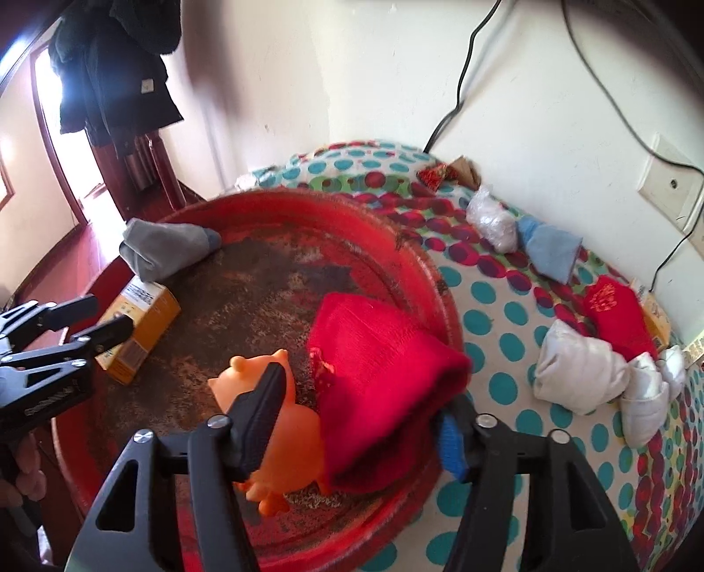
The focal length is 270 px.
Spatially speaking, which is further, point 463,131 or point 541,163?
point 463,131

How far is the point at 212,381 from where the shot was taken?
130 mm

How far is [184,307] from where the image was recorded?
203 mm

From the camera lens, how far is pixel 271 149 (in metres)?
0.61

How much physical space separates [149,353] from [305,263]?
0.16m

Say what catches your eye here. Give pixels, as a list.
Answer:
- red sock (379, 387)
- white socks (585, 370)

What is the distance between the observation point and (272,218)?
10.48 inches

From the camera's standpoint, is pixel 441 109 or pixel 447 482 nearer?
pixel 447 482

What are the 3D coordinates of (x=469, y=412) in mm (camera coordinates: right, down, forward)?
(40, 38, 79)

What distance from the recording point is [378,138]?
0.40 m

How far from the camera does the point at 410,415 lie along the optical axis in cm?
8.3

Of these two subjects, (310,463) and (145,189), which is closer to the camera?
(310,463)

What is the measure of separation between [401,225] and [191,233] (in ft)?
0.68

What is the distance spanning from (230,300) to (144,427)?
12.6 cm

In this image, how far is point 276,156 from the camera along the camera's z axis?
2.027ft

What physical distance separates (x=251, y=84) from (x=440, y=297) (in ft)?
2.31

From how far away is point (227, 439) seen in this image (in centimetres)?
6.5

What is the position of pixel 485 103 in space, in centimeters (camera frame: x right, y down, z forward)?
(16.9, -24.5, 24.3)
